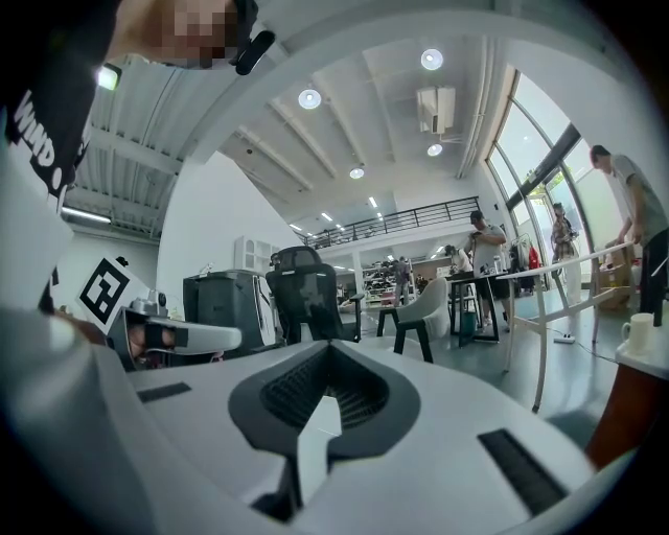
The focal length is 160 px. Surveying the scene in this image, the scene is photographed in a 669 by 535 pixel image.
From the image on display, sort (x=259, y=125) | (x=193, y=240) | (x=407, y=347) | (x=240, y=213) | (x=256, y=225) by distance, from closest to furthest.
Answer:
(x=407, y=347), (x=193, y=240), (x=240, y=213), (x=256, y=225), (x=259, y=125)

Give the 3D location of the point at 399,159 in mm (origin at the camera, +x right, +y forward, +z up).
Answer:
(2467, 5045, 3987)

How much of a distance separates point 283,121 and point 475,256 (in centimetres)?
575.5

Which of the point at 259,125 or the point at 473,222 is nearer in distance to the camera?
the point at 473,222

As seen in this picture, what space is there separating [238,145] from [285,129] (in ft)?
5.517

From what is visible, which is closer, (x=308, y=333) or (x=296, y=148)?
(x=308, y=333)

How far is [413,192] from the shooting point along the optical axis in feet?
17.122

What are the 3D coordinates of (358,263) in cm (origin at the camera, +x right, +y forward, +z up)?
(87.7, 578.4, 4.4)

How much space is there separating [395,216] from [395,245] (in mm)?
1076

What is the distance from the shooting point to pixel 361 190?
596.1 cm

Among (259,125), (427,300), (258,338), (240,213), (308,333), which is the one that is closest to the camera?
(427,300)

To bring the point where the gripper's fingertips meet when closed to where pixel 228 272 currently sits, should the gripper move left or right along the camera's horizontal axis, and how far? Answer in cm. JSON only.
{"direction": "left", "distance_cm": 94.8}

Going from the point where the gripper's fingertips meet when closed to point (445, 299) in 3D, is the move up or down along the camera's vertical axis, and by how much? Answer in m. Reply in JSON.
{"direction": "down", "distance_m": 0.112}

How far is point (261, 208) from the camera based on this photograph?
3.320 meters

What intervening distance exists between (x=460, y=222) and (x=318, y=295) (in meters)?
5.734

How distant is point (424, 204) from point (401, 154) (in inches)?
79.73

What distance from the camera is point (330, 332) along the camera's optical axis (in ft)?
3.264

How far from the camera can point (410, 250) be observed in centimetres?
556.1

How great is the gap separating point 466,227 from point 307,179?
622.9 centimetres

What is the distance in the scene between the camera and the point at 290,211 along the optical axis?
706.7 centimetres

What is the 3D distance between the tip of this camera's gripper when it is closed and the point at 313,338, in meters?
0.972

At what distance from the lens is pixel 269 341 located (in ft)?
4.873

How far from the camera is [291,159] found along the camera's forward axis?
5.039 meters

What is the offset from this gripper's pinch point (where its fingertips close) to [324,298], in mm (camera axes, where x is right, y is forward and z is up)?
(-53, 849, -152)

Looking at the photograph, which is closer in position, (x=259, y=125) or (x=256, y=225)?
(x=256, y=225)

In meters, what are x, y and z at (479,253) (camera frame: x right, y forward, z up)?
(1.878, 1.618, 0.151)

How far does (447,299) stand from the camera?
660 mm
